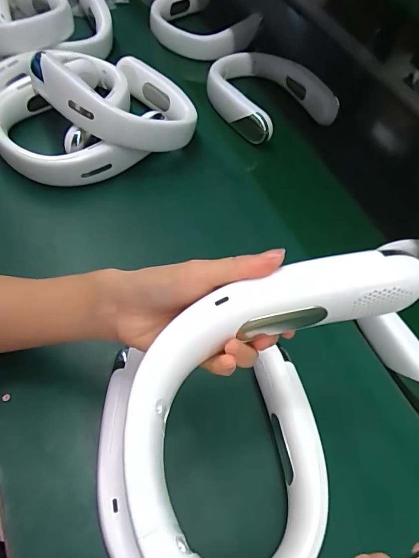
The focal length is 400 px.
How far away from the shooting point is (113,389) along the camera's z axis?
33.5cm

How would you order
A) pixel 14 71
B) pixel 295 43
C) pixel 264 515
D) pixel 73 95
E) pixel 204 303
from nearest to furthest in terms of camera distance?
pixel 204 303, pixel 264 515, pixel 73 95, pixel 14 71, pixel 295 43

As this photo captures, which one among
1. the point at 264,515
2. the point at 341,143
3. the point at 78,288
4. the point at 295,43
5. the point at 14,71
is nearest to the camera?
the point at 78,288

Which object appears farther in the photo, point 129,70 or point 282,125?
point 282,125

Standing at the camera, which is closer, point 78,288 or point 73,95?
point 78,288

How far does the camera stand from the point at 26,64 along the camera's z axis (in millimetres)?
574

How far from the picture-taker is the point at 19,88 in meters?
0.54

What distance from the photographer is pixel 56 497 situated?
0.34 meters

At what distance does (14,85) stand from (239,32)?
47.2 centimetres

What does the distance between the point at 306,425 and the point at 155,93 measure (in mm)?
512

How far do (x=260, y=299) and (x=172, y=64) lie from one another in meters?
0.69

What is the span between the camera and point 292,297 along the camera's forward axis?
24.3 centimetres

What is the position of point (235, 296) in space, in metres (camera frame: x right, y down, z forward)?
(0.016, 0.010, 0.242)

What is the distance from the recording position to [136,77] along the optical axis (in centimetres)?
60.5

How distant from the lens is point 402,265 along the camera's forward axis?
0.24 metres

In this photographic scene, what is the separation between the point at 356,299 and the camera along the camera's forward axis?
0.812 feet

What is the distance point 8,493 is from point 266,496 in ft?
0.70

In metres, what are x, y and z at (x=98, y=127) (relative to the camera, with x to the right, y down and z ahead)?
(-0.137, -0.186, 0.488)

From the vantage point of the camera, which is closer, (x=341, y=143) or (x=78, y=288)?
(x=78, y=288)

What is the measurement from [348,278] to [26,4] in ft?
2.50

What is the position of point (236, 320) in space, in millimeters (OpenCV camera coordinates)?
(16, 25, 240)

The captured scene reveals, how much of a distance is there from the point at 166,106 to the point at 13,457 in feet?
1.64

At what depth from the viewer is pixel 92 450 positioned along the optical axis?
363mm
